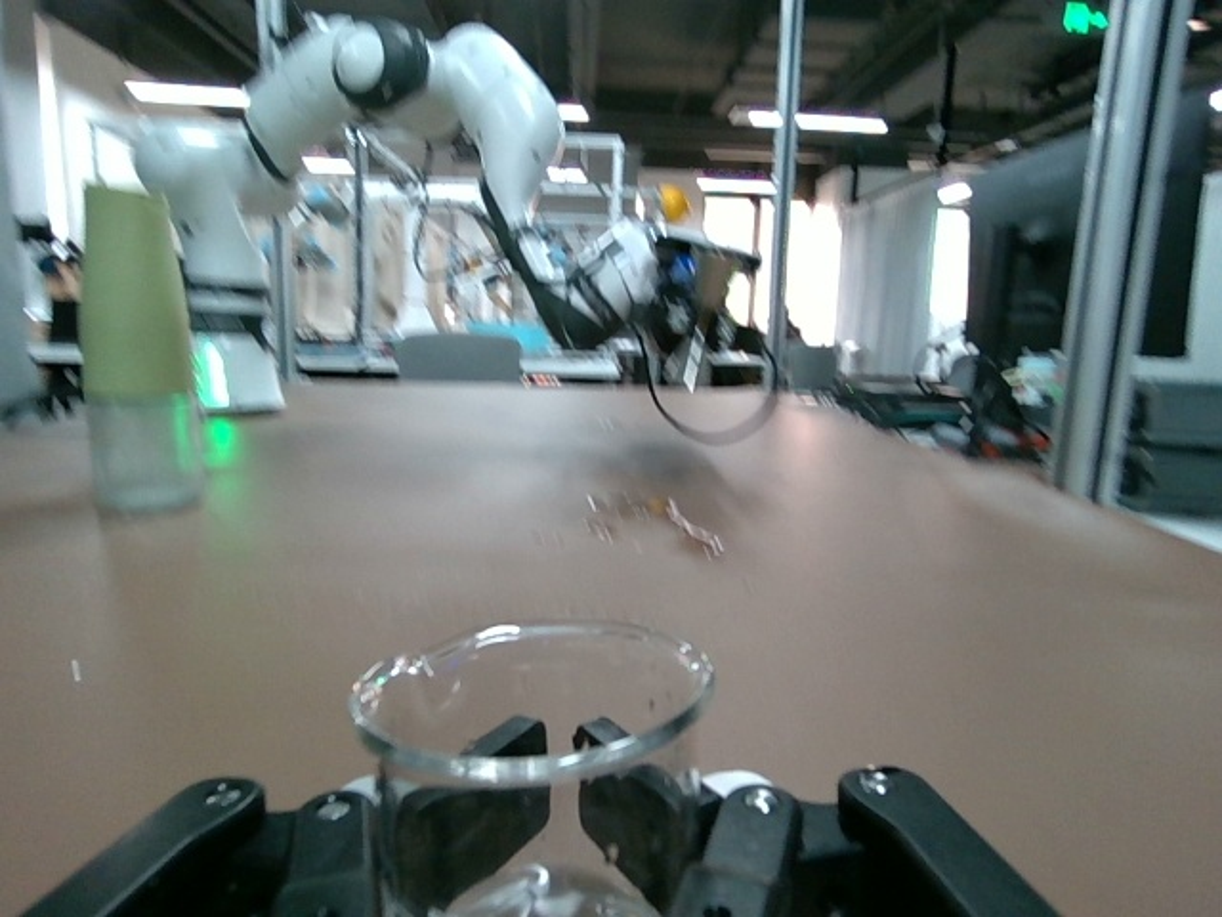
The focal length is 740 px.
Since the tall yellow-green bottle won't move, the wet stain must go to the left in the image to meet it.
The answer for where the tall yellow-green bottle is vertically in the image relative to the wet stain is up.
